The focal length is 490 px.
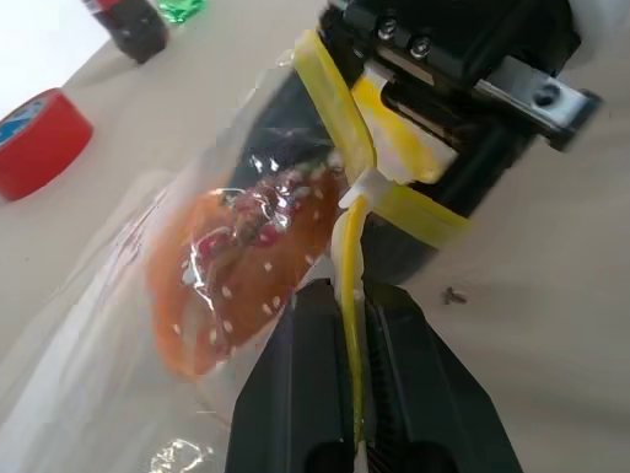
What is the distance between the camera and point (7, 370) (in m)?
0.246

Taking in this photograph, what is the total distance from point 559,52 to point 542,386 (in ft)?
0.276

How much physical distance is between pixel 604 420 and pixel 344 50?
0.115 metres

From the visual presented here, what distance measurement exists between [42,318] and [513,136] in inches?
10.23

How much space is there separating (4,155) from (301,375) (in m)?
0.448

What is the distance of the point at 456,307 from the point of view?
5.90 inches

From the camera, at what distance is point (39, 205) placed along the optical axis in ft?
1.317

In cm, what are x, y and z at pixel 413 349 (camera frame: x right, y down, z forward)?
(1.4, 1.6, 7.0)

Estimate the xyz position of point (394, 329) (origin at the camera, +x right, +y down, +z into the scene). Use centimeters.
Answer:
(1.2, 1.4, 7.3)

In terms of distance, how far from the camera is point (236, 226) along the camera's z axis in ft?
0.532

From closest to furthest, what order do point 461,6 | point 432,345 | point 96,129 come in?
point 432,345 < point 461,6 < point 96,129

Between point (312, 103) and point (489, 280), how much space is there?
7.7 cm

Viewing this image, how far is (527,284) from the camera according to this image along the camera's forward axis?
0.475ft

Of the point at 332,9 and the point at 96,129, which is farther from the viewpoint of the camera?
the point at 96,129

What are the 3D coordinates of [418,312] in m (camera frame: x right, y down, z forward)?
(0.016, 0.012, 0.077)

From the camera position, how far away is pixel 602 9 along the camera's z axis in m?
0.114

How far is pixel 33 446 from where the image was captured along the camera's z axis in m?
0.198

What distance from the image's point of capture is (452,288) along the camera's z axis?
0.155m

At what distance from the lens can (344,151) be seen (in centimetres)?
13.2

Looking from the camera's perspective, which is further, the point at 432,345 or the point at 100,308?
the point at 100,308

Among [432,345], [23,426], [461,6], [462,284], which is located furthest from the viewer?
[23,426]

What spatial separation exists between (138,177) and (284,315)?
29.4cm
